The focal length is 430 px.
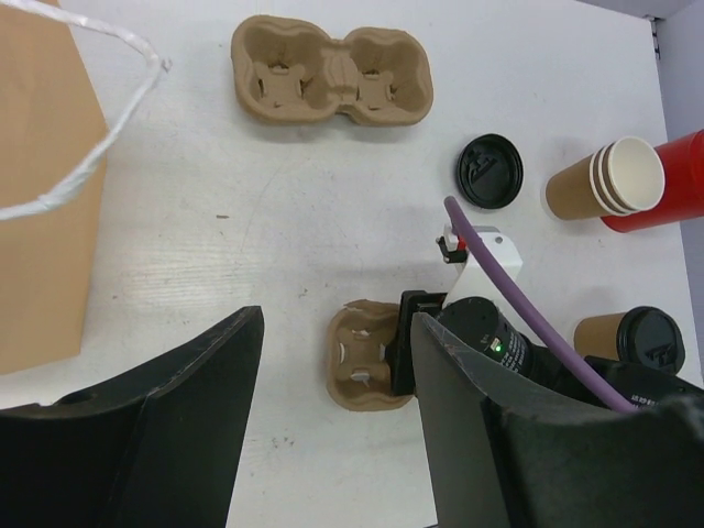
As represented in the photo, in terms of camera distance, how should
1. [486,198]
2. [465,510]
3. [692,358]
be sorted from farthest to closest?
[692,358]
[486,198]
[465,510]

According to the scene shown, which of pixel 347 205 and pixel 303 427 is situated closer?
pixel 303 427

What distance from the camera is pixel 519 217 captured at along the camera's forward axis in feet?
1.86

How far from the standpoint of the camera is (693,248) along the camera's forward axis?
0.70m

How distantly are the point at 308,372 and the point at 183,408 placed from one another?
0.37 meters

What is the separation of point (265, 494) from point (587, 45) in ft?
2.47

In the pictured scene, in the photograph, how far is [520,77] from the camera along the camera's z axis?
59.6 cm

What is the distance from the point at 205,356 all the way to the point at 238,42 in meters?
0.39

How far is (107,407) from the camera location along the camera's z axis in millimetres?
65

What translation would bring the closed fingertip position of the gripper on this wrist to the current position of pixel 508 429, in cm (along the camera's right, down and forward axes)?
(2.7, 0.5, -9.1)

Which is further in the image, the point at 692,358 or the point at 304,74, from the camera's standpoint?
the point at 692,358

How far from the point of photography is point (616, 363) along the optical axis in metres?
0.25

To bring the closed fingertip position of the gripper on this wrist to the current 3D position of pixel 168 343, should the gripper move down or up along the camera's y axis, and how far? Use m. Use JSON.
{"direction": "down", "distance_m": 0.052}

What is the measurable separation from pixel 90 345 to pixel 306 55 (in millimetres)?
350

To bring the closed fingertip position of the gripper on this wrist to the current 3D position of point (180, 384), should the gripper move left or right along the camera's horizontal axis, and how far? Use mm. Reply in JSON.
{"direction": "left", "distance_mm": 28}

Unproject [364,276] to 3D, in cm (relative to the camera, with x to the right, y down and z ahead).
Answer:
(1.6, 0.8, 47.9)

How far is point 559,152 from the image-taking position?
0.61 metres

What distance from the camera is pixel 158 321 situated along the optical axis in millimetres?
400

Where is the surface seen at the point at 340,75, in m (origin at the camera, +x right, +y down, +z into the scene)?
(-0.009, -0.194, 0.432)

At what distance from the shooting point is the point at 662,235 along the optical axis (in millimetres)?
665

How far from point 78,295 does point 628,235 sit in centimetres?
70.3

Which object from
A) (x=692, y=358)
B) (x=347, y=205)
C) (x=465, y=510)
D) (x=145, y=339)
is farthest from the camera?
(x=692, y=358)

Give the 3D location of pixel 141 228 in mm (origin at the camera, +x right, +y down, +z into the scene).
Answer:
(-196, -38, 404)

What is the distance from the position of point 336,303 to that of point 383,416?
13.3 centimetres

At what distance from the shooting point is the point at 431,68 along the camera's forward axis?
544 mm

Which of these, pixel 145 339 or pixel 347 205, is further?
pixel 347 205

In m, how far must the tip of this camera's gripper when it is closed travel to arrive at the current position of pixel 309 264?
0.31
